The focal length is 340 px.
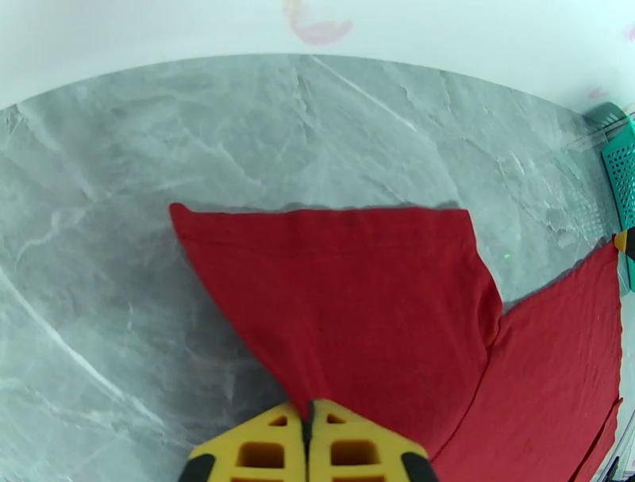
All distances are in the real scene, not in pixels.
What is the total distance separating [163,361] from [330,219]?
11.5 centimetres

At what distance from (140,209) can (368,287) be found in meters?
0.129

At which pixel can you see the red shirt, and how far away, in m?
(357, 317), 0.176 m

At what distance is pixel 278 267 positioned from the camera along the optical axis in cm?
16.8

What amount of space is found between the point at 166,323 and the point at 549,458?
1.282ft

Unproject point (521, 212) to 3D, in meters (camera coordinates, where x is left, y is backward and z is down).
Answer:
(-0.190, -0.251, -0.033)

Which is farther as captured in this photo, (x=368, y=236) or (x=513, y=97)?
(x=513, y=97)

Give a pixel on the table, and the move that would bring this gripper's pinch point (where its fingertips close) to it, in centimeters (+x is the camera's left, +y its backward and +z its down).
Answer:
[238, 135], offset (4.1, -8.5, -11.1)

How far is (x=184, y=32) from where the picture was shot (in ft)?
0.487

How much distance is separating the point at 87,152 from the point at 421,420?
0.809 feet

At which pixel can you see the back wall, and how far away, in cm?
(159, 32), 14.0 cm

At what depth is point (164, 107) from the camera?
163 mm

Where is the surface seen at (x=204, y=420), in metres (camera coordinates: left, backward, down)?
(0.052, -0.143, 0.085)

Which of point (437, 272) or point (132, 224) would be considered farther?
point (437, 272)

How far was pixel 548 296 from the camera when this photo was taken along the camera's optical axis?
249 mm

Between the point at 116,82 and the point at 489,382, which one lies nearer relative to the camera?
the point at 116,82

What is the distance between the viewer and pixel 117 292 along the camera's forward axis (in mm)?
140

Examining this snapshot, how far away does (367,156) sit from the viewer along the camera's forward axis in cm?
20.1

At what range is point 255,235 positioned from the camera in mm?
167

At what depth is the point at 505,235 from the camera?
236 millimetres
